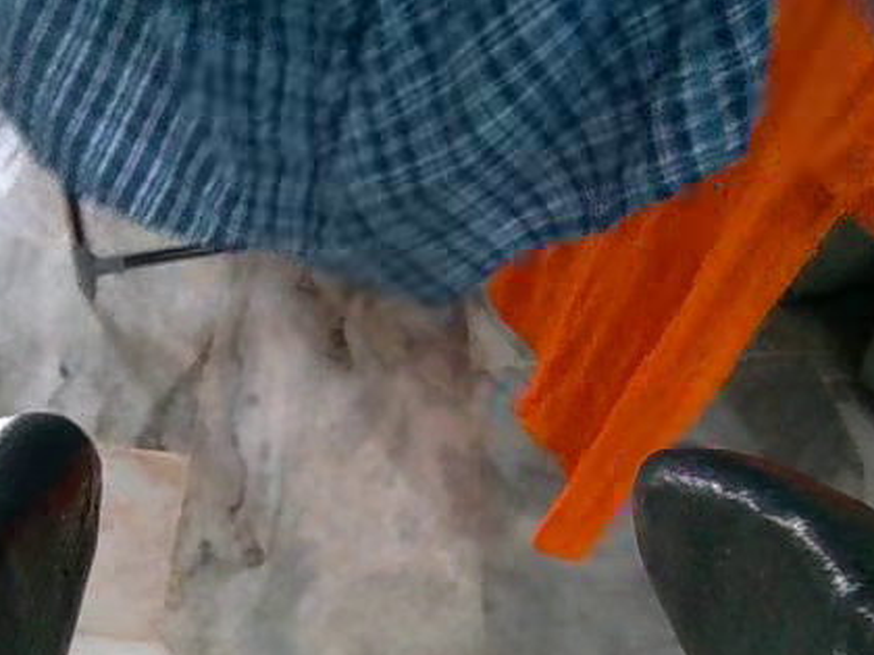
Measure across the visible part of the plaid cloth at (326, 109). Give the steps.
Actual size ≈ 40.9 cm
Endpoints: (5, 109), (758, 109)
Size in pixels = 758 - 5 = 753 px
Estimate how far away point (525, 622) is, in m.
0.81
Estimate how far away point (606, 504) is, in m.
0.54
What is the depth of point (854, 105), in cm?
40.2
